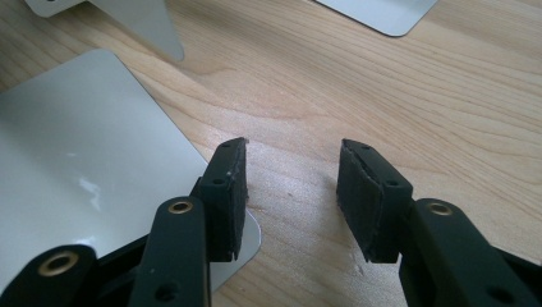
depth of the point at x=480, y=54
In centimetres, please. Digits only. 15.2
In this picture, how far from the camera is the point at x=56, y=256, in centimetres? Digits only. 5.5
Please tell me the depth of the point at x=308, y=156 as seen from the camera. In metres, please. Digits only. 0.118
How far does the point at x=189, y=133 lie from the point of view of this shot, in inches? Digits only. 4.9
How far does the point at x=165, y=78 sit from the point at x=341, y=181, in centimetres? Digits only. 10.1
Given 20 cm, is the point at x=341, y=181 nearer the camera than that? yes
